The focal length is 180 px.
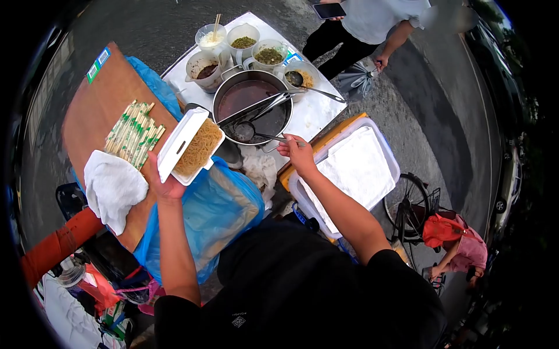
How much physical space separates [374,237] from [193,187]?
501mm

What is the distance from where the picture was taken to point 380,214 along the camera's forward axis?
1816 millimetres

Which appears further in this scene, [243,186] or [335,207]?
[243,186]

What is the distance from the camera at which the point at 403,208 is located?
1.419 meters

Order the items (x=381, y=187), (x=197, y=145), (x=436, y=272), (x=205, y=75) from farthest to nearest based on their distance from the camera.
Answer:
1. (x=436, y=272)
2. (x=381, y=187)
3. (x=205, y=75)
4. (x=197, y=145)

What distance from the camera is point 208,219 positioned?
1.780 feet

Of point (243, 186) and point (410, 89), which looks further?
point (410, 89)

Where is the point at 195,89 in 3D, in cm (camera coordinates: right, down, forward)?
(-40.8, -42.2, 69.2)

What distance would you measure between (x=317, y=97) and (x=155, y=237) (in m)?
0.908

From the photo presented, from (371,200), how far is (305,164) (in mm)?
452

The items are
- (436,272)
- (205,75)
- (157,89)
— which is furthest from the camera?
(436,272)

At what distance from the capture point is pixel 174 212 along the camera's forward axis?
0.373 meters

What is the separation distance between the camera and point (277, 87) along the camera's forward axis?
27.72 inches

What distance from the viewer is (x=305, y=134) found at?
825 millimetres

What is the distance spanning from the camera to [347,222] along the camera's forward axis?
0.428 m

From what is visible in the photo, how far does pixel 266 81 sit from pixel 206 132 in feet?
1.552

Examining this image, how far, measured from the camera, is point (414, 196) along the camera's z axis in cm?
180.6

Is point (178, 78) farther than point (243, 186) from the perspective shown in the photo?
Yes

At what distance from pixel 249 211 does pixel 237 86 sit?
21.19 inches

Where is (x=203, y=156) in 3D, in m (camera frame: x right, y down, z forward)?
(-0.174, -0.051, 0.367)

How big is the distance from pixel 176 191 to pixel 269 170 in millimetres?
469

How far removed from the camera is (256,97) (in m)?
0.702

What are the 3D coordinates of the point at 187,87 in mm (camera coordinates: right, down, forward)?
(-449, -433, 679)
